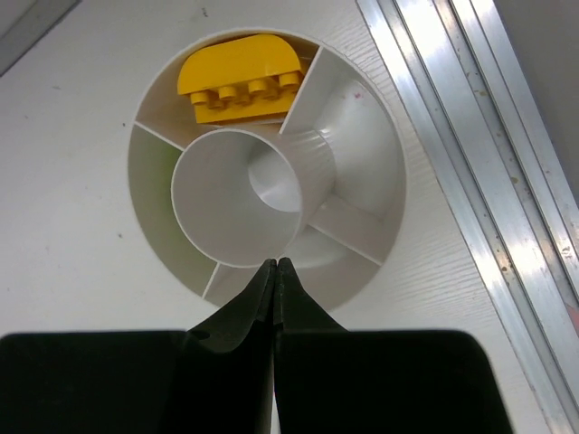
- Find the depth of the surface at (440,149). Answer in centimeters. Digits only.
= 25.0
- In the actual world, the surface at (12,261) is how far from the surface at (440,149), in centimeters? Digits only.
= 42.8
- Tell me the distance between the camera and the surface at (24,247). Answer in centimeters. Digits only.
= 36.2
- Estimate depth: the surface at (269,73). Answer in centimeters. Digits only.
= 15.6
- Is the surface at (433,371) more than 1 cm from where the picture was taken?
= yes
